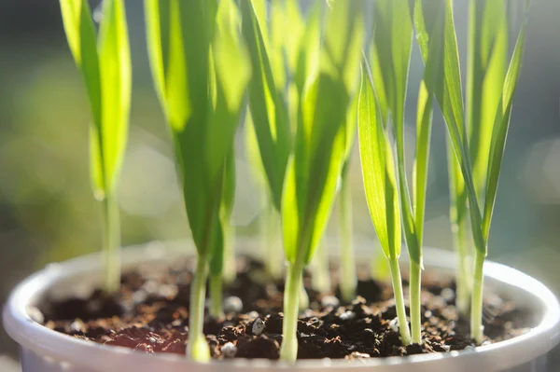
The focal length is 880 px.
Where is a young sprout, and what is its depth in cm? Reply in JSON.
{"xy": [383, 188], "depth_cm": 15.6}
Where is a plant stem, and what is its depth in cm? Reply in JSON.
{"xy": [346, 244], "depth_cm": 20.6}
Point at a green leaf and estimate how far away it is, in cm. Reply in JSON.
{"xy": [501, 128], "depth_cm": 15.7}
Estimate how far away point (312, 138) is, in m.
0.144
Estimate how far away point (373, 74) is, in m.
0.158
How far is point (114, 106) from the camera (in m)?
0.197
